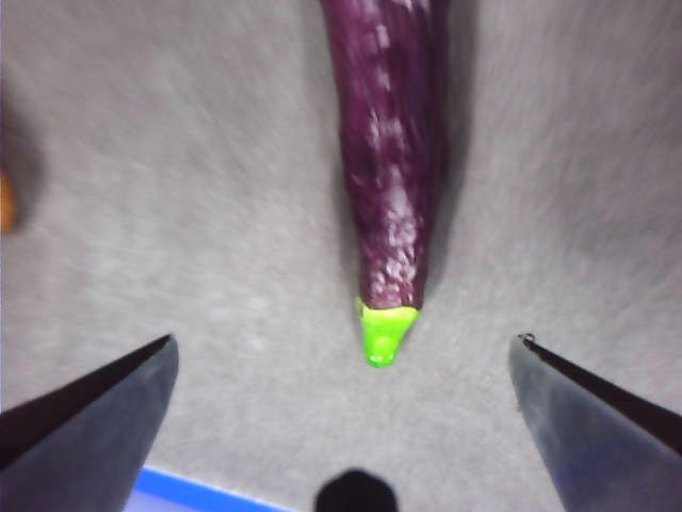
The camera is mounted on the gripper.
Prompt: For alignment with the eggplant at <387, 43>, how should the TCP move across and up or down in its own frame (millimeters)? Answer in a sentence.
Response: The sideways and vertical offset from the gripper's axis to the eggplant at <387, 43> is 11 mm to the right and 79 mm up.

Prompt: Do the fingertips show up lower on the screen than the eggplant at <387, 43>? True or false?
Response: True.

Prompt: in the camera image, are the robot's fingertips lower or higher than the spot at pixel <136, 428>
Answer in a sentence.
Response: The robot's fingertips are higher in the camera image.

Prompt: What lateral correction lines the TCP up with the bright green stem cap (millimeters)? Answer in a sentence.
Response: Seen from the wrist camera, the bright green stem cap is offset from the fingertips by 13 mm to the right.

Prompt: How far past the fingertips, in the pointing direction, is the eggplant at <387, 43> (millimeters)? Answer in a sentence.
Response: Along the gripper's pointing direction, the eggplant at <387, 43> lies ahead of the fingertips by 39 mm.

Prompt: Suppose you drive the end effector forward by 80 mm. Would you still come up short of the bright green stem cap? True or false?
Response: False

